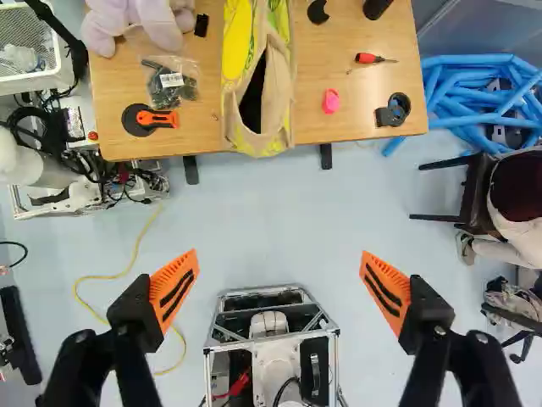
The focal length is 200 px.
the wood-topped desk at (x=199, y=136) depth (from camera) (millimeters): 581
measured depth of the spot at (x=223, y=337) (millimeters): 805
direct distance the wood-topped desk at (x=199, y=136)–the spot at (x=244, y=24) (millimeters): 286
the bag at (x=239, y=51) camera distance (millimeters): 462
